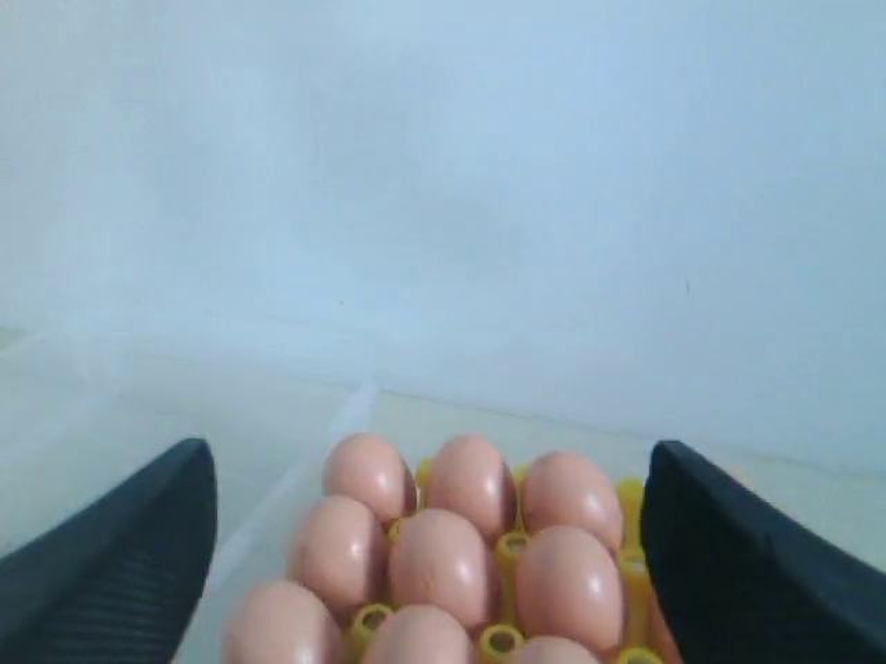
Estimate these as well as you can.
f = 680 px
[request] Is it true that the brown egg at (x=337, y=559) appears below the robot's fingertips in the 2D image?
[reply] Yes.
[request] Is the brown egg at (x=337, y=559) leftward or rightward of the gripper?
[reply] Left.
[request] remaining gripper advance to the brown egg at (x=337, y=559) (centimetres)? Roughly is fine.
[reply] 12 centimeters.
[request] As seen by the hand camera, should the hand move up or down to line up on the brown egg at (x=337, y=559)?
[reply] Down.
